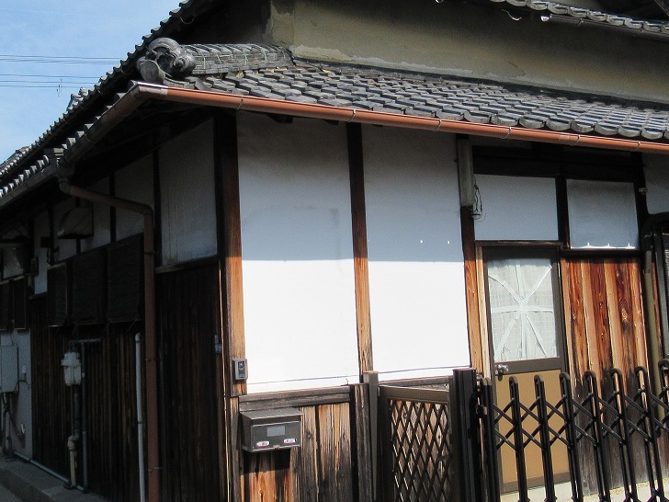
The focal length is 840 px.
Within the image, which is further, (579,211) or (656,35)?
(656,35)

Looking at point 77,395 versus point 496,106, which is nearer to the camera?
point 496,106

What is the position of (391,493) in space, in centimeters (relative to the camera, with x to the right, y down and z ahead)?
(45, 195, 691)

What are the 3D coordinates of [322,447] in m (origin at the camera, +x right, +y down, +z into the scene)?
(-0.10, 1.57, 6.84)

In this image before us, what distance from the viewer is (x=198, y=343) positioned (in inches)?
275

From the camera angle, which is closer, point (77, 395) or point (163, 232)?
point (163, 232)

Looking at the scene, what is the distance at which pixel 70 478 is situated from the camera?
34.4ft

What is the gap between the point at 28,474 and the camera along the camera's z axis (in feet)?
38.1

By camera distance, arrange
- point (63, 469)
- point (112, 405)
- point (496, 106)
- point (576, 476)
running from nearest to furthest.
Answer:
point (576, 476) < point (496, 106) < point (112, 405) < point (63, 469)

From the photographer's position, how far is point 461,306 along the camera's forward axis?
7.69 metres

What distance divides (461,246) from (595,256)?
1.75 m

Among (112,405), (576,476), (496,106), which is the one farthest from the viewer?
(112,405)

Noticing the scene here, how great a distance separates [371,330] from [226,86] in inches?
95.2

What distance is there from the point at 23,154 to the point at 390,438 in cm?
900

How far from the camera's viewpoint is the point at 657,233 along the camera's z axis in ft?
29.3

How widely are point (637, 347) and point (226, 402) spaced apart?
4591mm

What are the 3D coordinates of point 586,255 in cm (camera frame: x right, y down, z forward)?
(255, 4, 860)

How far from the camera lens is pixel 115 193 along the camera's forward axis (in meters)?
9.36

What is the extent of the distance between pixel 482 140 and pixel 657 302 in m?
2.71

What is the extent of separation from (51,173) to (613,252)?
5.67 metres

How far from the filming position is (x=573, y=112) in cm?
861

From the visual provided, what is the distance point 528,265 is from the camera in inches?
325

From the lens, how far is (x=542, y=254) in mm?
8341
